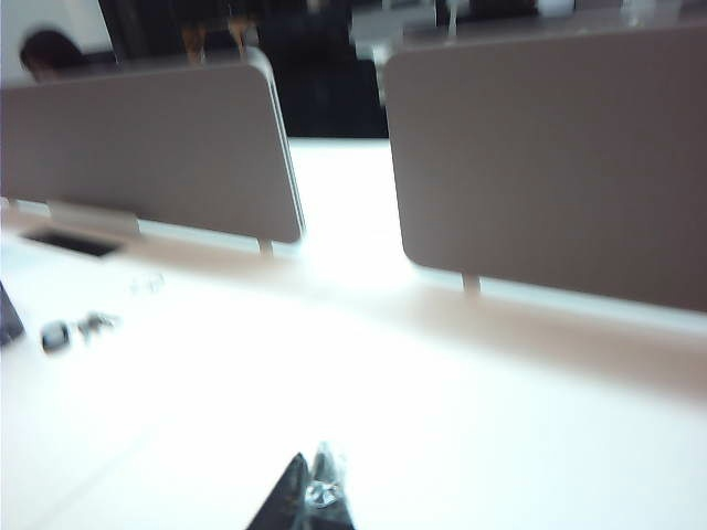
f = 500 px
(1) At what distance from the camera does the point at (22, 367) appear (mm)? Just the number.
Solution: 689
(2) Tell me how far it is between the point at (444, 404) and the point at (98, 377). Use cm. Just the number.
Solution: 43.7
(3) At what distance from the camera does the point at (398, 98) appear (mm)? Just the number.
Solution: 617
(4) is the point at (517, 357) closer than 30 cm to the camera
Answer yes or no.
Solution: no
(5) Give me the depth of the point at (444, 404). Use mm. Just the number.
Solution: 511
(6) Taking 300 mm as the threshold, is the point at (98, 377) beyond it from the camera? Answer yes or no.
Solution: yes
